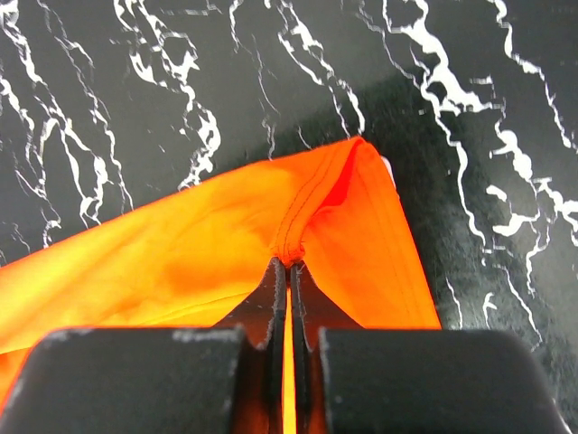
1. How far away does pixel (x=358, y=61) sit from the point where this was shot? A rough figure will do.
I'd estimate 0.22 m.
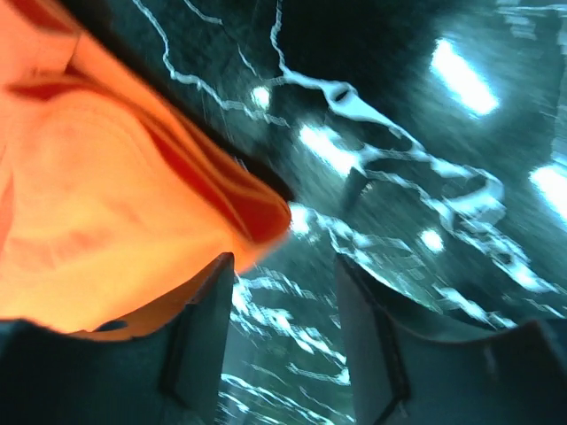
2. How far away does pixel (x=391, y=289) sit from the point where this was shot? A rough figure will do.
I'd estimate 0.10 m.
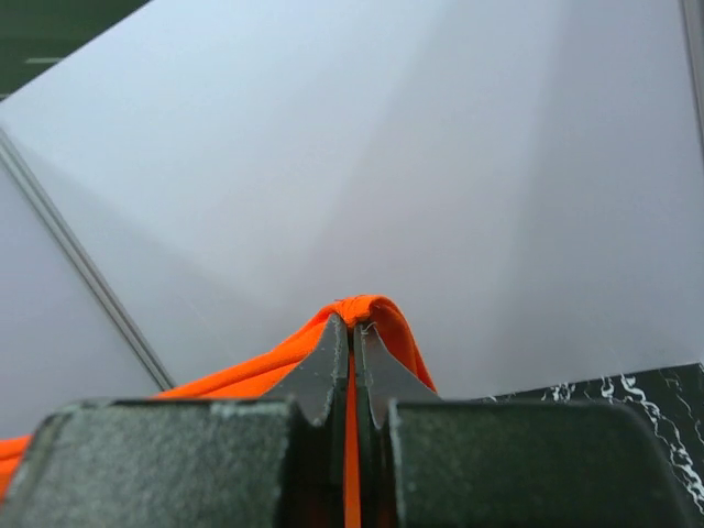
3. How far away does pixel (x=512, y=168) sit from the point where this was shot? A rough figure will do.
I'd estimate 0.69 m.
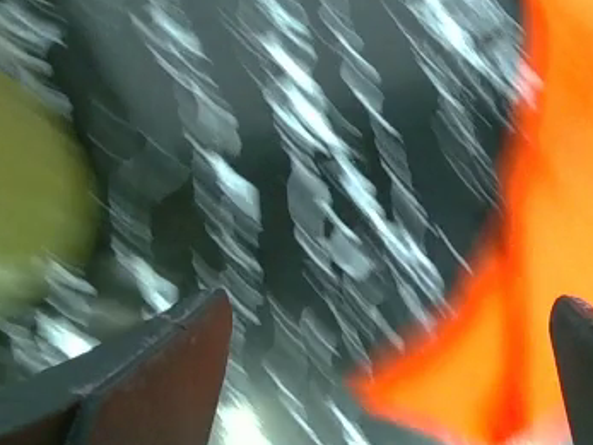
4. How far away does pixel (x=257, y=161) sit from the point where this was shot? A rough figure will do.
I'd estimate 0.40 m.
